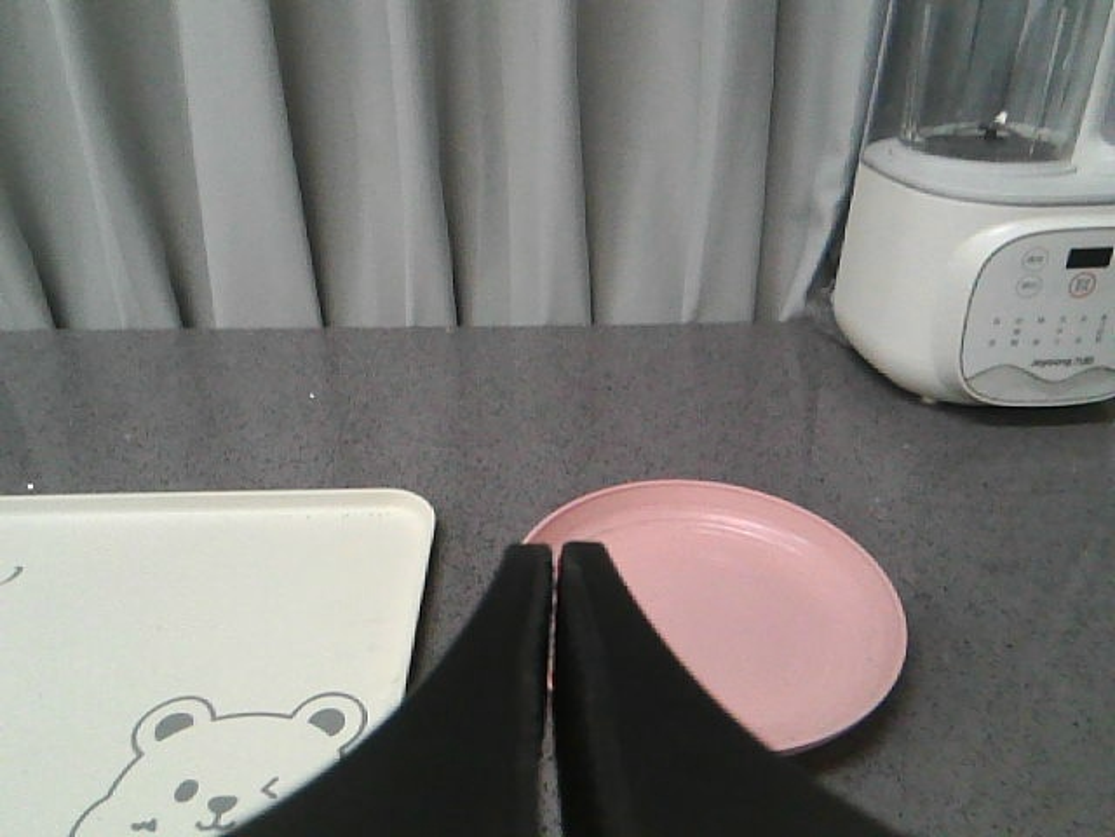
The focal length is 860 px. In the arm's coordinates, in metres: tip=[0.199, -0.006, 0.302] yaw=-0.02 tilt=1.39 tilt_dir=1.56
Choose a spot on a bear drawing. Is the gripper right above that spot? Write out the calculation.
Bear drawing: pixel (206, 768)
Where the gripper would land: below the image
Error right in the image ≈ -0.149 m
Error up in the image ≈ 0.149 m
Image right, in the arm's axes = (cos(yaw), sin(yaw)) = (cos(-0.02), sin(-0.02)) = (1.000, -0.020)
Image up, in the arm's axes = (-sin(yaw), cos(yaw)) = (0.020, 1.000)
Move = error right × image right + error up × image up = -0.149 × (1.000, -0.020) + 0.149 × (0.020, 1.000) = (-0.146, 0.152) m
Goal = tip + move = (0.199, -0.006) + (-0.146, 0.152) = (0.053, 0.146) m
Length of the move = √((-0.146)² + 0.152²) = 0.211 m
Lined up (within 0.02 m)? 0.211 ≥ 0.02, so no
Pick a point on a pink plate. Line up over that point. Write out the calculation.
Pink plate: pixel (772, 605)
Where the gripper would land: below the image
Error right in the image ≈ 0.116 m
Error up in the image ≈ 0.244 m
Image right, in the arm's axes = (cos(yaw), sin(yaw)) = (cos(-0.02), sin(-0.02)) = (1.000, -0.020)
Image up, in the arm's axes = (-sin(yaw), cos(yaw)) = (0.020, 1.000)
Move = error right × image right + error up × image up = 0.116 × (1.000, -0.020) + 0.244 × (0.020, 1.000) = (0.121, 0.242) m
Goal = tip + move = (0.199, -0.006) + (0.121, 0.242) = (0.320, 0.236) m
Length of the move = √(0.121² + 0.242²) = 0.271 m
Lined up before moving (within 0.02 m)? 0.271 ≥ 0.02, so no
